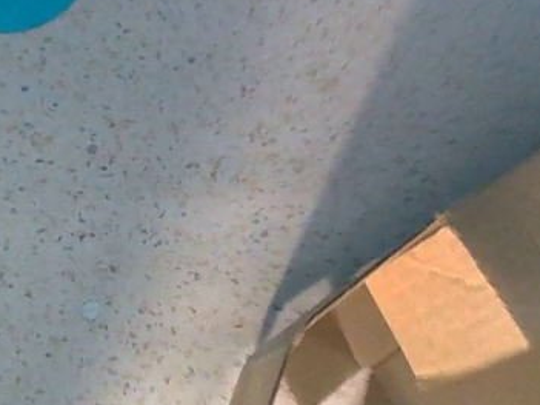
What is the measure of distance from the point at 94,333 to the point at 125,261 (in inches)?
1.32

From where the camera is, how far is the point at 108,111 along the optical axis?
0.28 meters

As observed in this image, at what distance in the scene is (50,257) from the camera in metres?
0.27

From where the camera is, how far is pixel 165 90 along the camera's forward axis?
290mm

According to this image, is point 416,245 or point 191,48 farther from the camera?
point 191,48

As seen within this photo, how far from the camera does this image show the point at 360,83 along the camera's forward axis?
1.008ft

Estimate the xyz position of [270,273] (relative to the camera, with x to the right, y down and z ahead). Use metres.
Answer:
(0.001, 0.033, 0.282)

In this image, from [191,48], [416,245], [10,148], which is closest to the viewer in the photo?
[416,245]

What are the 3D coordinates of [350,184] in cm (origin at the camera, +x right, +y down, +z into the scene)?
(4.0, -0.9, 29.6)

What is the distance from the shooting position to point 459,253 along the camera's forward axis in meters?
0.14

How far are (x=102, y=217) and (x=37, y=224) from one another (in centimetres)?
2.6

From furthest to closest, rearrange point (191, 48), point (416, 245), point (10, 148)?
point (191, 48) → point (10, 148) → point (416, 245)

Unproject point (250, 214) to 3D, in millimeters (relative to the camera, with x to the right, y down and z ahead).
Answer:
(-9, 6, 286)

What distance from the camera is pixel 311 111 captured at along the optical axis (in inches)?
11.82

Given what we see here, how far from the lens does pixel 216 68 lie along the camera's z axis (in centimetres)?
29.6

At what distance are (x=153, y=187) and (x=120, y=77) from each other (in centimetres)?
5.3

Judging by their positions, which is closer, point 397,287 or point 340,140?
point 397,287

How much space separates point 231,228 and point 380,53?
12.1cm

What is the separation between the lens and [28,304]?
0.865 ft

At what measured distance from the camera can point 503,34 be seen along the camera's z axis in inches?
12.89

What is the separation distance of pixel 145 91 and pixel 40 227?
77 millimetres
